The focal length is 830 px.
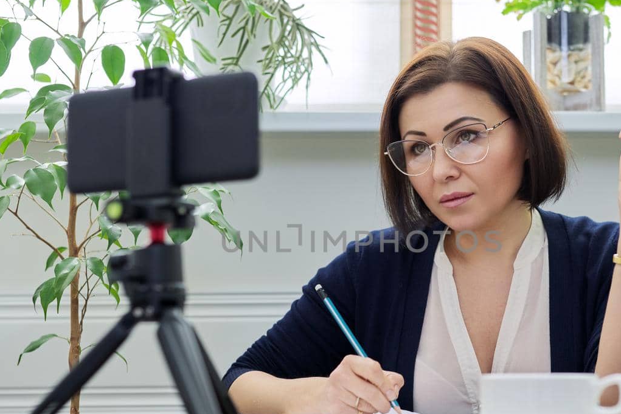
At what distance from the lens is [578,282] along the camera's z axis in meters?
1.36

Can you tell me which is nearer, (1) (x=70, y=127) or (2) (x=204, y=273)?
(1) (x=70, y=127)

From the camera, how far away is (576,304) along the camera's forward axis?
1336 mm

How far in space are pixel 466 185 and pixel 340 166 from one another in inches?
22.4

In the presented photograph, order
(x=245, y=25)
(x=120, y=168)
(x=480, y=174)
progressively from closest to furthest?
(x=120, y=168) < (x=480, y=174) < (x=245, y=25)

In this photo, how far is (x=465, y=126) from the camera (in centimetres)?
138

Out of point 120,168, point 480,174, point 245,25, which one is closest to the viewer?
point 120,168

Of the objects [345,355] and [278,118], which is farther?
[278,118]

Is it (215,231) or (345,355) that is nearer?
(345,355)

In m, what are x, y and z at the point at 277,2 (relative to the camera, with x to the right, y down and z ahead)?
(-0.07, -0.44, 1.83)

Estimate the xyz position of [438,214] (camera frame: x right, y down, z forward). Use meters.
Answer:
(0.22, 0.01, 1.42)

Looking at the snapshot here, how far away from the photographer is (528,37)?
75.2 inches

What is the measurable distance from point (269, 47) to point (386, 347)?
2.46ft

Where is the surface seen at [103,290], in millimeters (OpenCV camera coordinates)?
(-467, 189, 1900)

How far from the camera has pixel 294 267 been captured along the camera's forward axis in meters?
1.87

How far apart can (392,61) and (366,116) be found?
24 centimetres

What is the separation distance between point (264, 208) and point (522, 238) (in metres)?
0.63

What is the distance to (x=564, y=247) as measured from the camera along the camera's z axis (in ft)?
4.62

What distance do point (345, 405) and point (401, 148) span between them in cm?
61

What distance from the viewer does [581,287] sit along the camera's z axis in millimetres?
1355

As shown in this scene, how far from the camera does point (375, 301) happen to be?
4.84ft

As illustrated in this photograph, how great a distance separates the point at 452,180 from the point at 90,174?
2.87ft

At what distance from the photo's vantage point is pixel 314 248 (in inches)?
73.9
